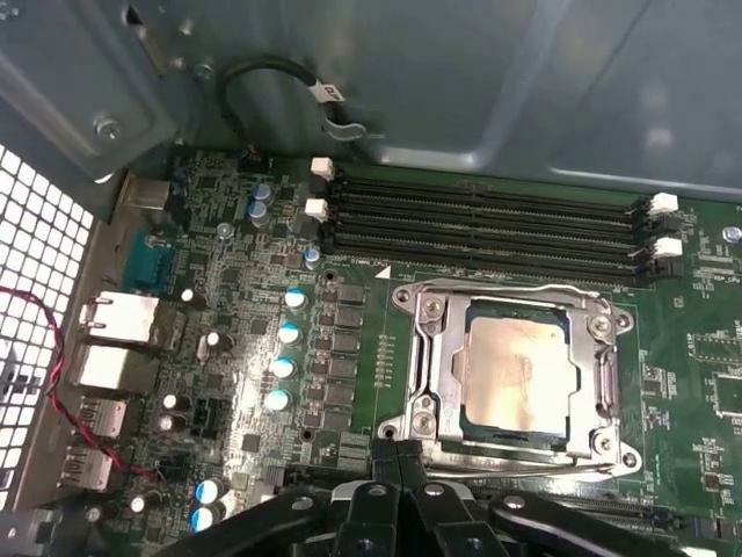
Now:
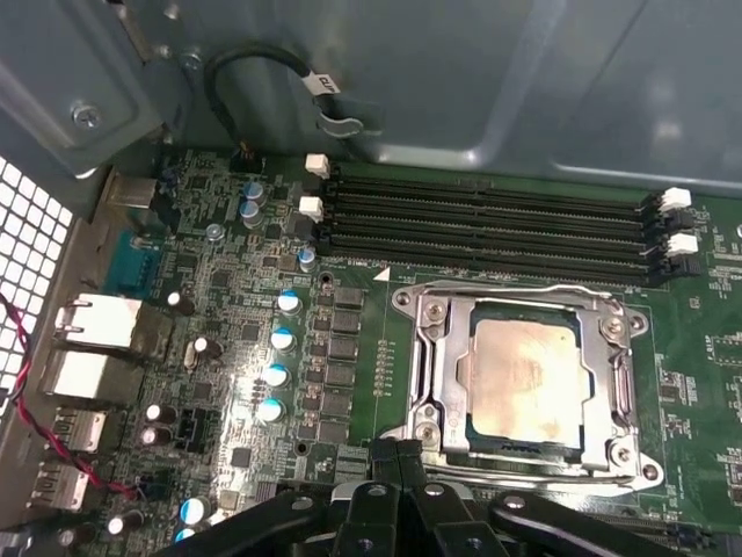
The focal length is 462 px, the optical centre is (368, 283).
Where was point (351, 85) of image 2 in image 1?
[356, 93]
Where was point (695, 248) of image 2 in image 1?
[679, 252]
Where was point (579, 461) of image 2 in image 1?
[564, 449]
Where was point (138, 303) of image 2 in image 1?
[155, 301]
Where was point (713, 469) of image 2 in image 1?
[688, 457]
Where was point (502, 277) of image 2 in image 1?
[497, 276]
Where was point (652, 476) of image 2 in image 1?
[631, 463]
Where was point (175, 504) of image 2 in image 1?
[191, 485]
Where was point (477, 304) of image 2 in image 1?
[472, 302]
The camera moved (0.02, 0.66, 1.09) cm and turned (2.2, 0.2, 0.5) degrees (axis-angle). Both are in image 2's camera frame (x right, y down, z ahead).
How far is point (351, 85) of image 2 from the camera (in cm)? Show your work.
In image 1: (356, 93)
Lens distortion: small
Corrected for the turn = (356, 93) rotated by (-2.2, -0.2, -0.5) degrees = (353, 114)
Shift in y = 114 − 85 = 29 px
Pixels from centre = 114 − 283 = -169 px
Depth = (focal length × move down − pixels from centre × move ahead) / shift = (462 × 0.66 − (-169) × 1.09) / 29 = (304.92 − (-184.21)) / 29 = 489.13 / 29 = 16.9 cm
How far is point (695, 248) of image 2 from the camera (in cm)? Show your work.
In image 1: (679, 252)
Lens distortion: small
Corrected for the turn = (679, 252) rotated by (-2.2, -0.2, -0.5) degrees = (676, 267)
Shift in x = 676 − 695 = -19 px
Pixels from centre = 676 − 368 = 308 px
Depth = (focal length × move right − pixels from centre × move ahead) / shift = (462 × 0.02 − 308 × 1.09) / (-19) = (9.24 − 335.72) / (-19) = -326.48 / (-19) = 17.2 cm
